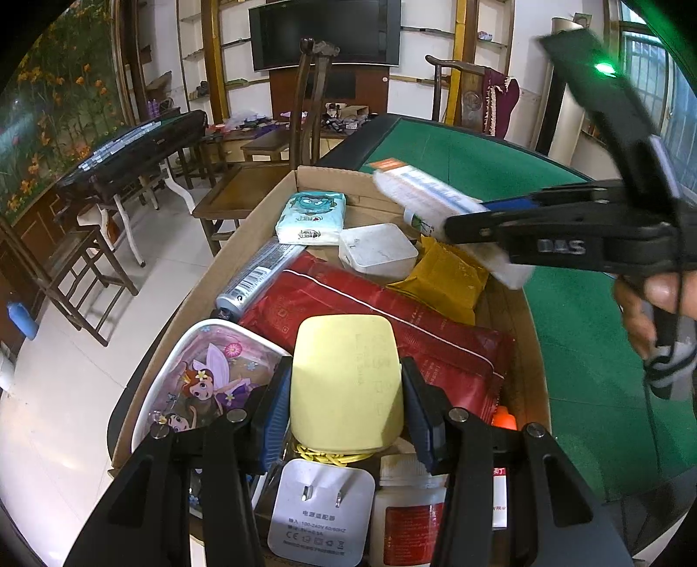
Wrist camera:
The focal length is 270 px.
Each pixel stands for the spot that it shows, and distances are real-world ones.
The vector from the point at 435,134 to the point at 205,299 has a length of 24.7 inches.
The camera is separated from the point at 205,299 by 6.1 inches.
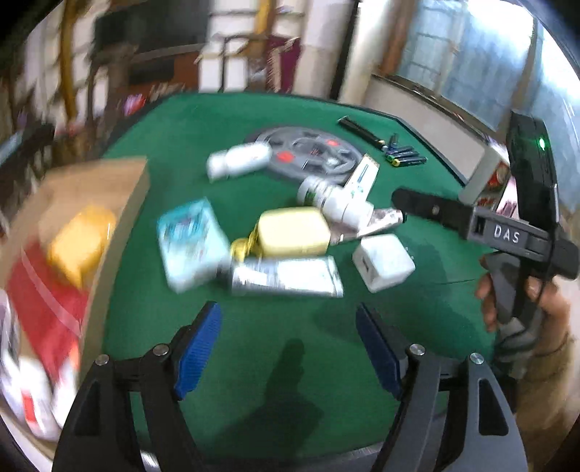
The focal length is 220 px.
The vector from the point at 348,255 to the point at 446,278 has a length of 5.4 inches.
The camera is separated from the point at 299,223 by 8.3 inches.
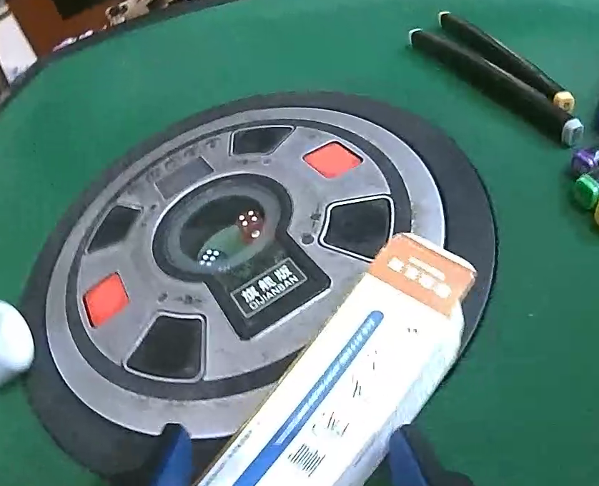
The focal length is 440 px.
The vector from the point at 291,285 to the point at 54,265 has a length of 5.4 inches.
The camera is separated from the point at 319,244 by 6.9 inches.
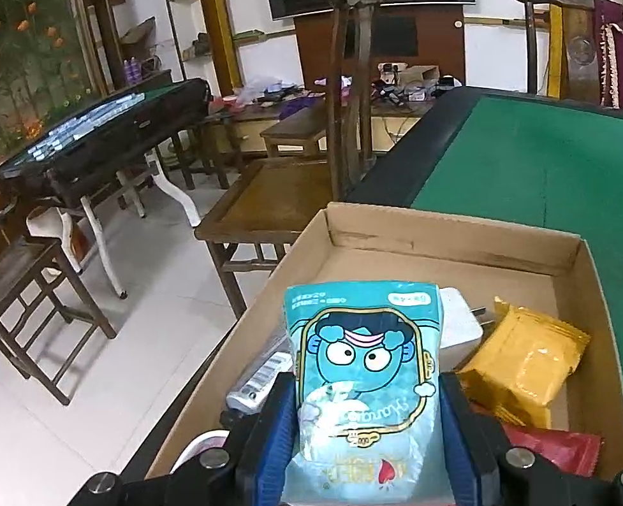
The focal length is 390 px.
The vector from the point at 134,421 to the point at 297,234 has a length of 33.6 inches.
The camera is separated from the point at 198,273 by 67.5 inches.
